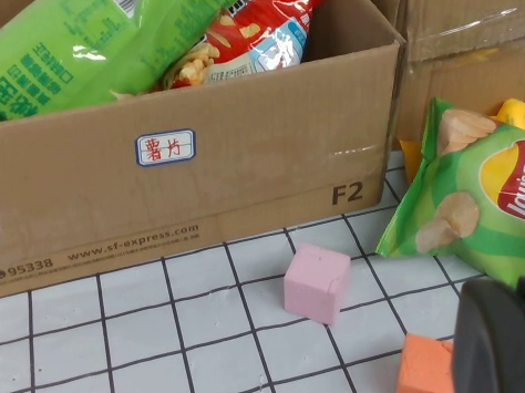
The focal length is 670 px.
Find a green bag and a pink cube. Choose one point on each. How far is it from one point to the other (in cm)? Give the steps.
Green bag: pixel (100, 38), depth ≈ 40.0 cm
Pink cube: pixel (317, 276), depth ≈ 43.9 cm
Difference in the image plane ≈ 20.0 cm
Depth difference = 43.9 − 40.0 = 3.9 cm
Total distance = √(difference in the image plane² + depth difference²) = √(20.0² + 3.9²) = 20.4 cm
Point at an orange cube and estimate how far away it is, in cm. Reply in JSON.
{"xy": [424, 371], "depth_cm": 38.2}
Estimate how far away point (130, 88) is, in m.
0.415
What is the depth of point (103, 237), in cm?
46.4
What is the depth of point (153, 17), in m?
0.403
